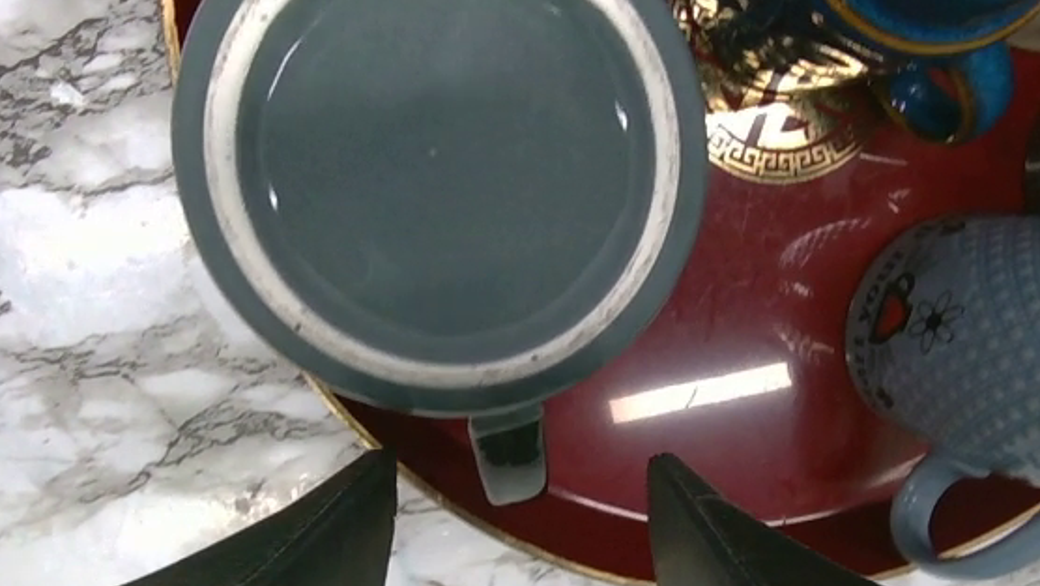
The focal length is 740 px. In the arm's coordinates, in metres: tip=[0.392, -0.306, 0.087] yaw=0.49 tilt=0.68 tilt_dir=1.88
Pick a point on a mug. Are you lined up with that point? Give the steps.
Mug: pixel (997, 332)
Going straight down, the gripper lands at: (519, 472)
Offset right in the image ~ 0.110 m
Offset up in the image ~ 0.025 m
Image right, in the arm's axes = (cos(yaw), sin(yaw)) = (cos(0.49), sin(0.49)) = (0.882, 0.471)
Image up, in the arm's axes = (-sin(yaw), cos(yaw)) = (-0.471, 0.882)
Move = offset right * image right + offset up * image up = 0.110 * (0.882, 0.471) + 0.025 * (-0.471, 0.882) = (0.085, 0.074) m
New position = tip + move = (0.392, -0.306) + (0.085, 0.074) = (0.477, -0.232) m
Length of the move = sqrt(0.085**2 + 0.074**2) = 0.113 m
Lined up (within 0.02 m)? 0.113 >= 0.02, so no
